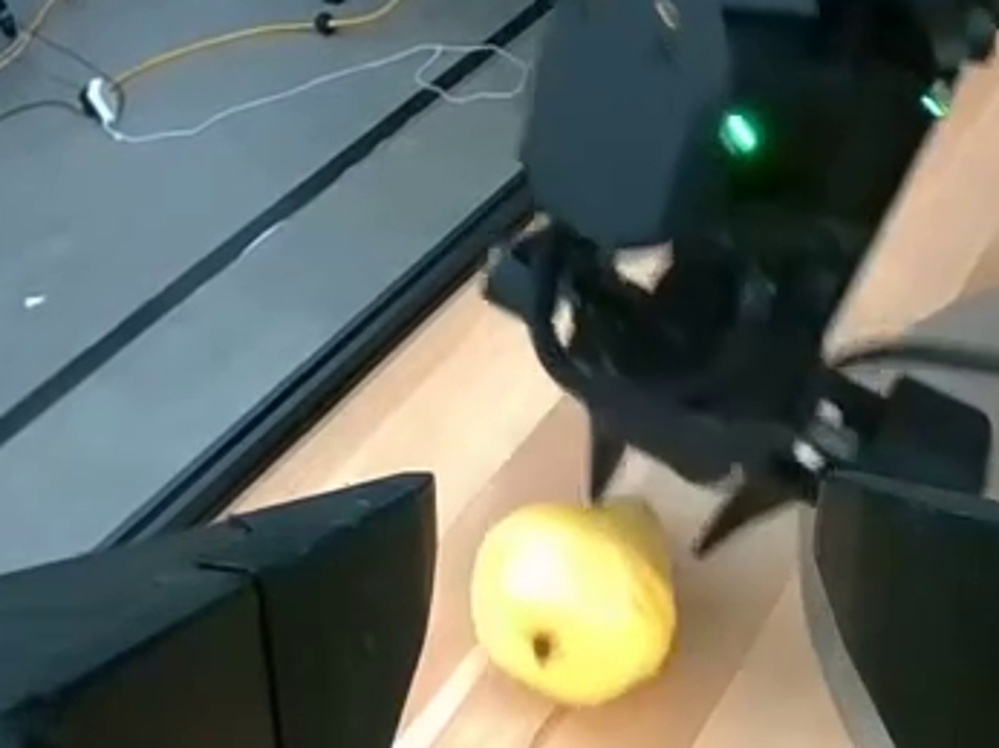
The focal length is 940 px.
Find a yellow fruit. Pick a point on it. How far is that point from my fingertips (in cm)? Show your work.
Where the fingertips would meet: at (630, 533), depth ≈ 11.0 cm
Yellow fruit: at (570, 576), depth ≈ 35.8 cm
Forward = object depth − fingertip depth = 35.8 − 11.0 = 24.8 cm
Right of the fingertips ≈ 0.0 cm
Down from the fingertips ≈ 6.0 cm
Total distance = √(forward² + right² + down²) = √(24.8² + 0.0² + 6.0²) = 25.5 cm
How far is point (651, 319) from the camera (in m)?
0.284
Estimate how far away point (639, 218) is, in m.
0.250
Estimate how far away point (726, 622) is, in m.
0.410
